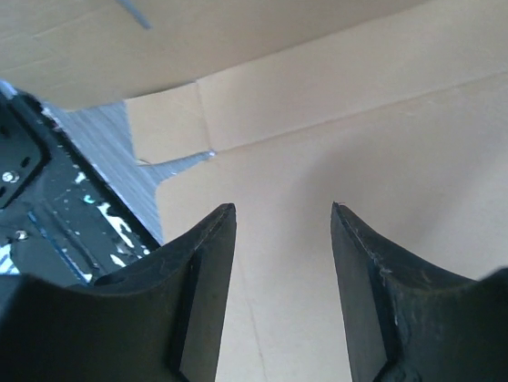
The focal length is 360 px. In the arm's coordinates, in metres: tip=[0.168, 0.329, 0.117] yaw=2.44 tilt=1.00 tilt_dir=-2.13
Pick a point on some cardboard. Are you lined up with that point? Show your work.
Cardboard: pixel (222, 7)
Where the gripper would land if it went straight down: (314, 208)
Gap right in the picture ≈ -0.047 m
Gap up in the picture ≈ 0.122 m
Picture right, in the arm's axes = (cos(yaw), sin(yaw)) = (cos(2.44), sin(2.44)) = (-0.764, 0.645)
Picture up, in the arm's axes = (-sin(yaw), cos(yaw)) = (-0.645, -0.764)
Move = gap right × picture right + gap up × picture up = -0.047 × (-0.764, 0.645) + 0.122 × (-0.645, -0.764) = (-0.043, -0.124) m
Goal = tip + move = (0.168, 0.329) + (-0.043, -0.124) = (0.125, 0.205) m
Distance to move = √((-0.043)² + (-0.124)²) = 0.131 m
Lined up (within 0.02 m)? 0.131 ≥ 0.02, so no
